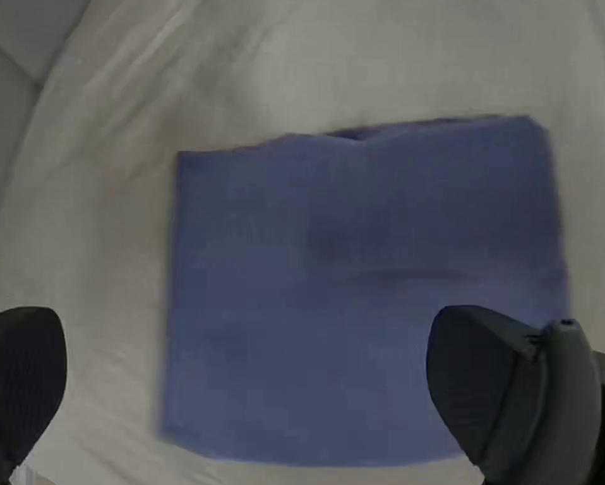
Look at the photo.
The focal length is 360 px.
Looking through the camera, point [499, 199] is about 20 cm away.
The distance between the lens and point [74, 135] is 25 cm.
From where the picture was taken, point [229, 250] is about 21 cm away.
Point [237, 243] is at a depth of 21 cm.
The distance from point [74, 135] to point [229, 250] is 17 cm.
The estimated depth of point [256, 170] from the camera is 22 cm.
